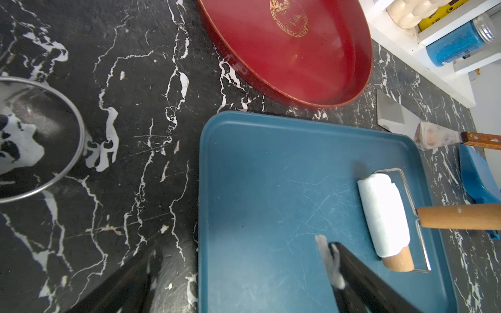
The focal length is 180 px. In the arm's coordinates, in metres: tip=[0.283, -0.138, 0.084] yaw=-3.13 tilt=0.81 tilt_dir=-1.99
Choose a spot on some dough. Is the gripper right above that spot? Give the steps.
Dough: at (383, 213)
Going straight down, the gripper lands at: (213, 231)
Gap right in the picture ≈ 0.207 m
Gap up in the picture ≈ 0.010 m
Picture right, in the arm's axes = (cos(yaw), sin(yaw)) = (cos(-3.13), sin(-3.13)) = (-1.000, -0.012)
Picture up, in the arm's axes = (-sin(yaw), cos(yaw)) = (0.012, -1.000)
Move = gap right * picture right + gap up * picture up = 0.207 * (-1.000, -0.012) + 0.010 * (0.012, -1.000) = (-0.207, -0.012) m
New position = tip + move = (0.283, -0.138) + (-0.207, -0.012) = (0.076, -0.150) m
Distance to move = sqrt((-0.207)^2 + (-0.012)^2) = 0.207 m
Lined up (within 0.02 m)? 0.207 >= 0.02, so no
